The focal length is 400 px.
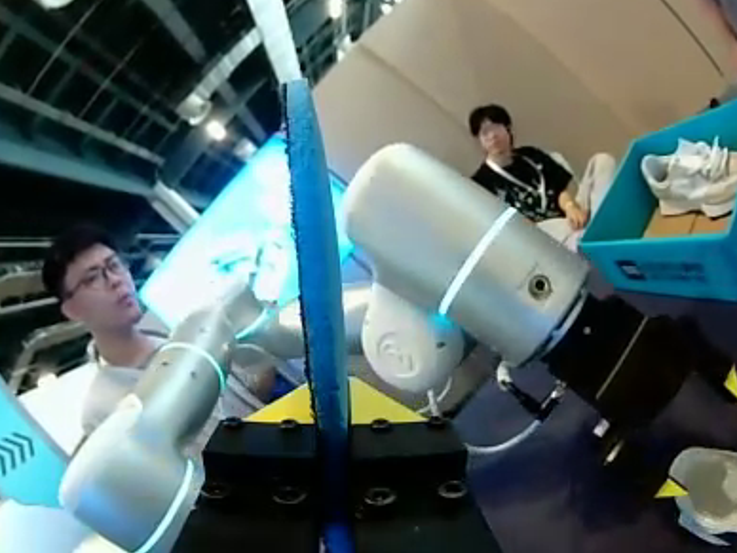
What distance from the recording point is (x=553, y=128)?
6.471 feet

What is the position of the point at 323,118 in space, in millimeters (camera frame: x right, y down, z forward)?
(-226, -817, 1954)

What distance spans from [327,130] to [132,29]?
5.090 metres

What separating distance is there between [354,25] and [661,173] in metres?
7.631

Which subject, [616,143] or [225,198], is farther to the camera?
[616,143]

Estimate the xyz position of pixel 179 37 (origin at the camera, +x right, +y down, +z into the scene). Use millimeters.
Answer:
(-2905, -3672, 4877)

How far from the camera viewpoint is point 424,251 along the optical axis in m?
0.279

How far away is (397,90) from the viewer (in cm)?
192.9

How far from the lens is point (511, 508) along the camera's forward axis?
1.844 feet

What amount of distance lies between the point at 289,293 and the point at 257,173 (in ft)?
1.905

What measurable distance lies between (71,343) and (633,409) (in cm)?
841.9

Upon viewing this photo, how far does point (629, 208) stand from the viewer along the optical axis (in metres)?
0.711

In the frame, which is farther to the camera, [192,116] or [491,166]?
[192,116]

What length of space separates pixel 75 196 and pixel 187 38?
320.5 cm

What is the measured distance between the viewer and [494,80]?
6.331ft

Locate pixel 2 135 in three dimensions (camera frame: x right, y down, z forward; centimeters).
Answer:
(-491.5, -174.9, 343.4)

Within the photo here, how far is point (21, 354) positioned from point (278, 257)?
658.9cm

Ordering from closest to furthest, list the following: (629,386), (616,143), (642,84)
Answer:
(629,386), (642,84), (616,143)

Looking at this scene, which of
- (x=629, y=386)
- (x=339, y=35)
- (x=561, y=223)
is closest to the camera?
(x=629, y=386)

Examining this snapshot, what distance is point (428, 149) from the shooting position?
197.5 cm

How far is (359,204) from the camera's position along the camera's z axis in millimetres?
299

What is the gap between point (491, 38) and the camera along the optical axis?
74.67 inches

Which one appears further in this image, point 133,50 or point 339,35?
point 339,35
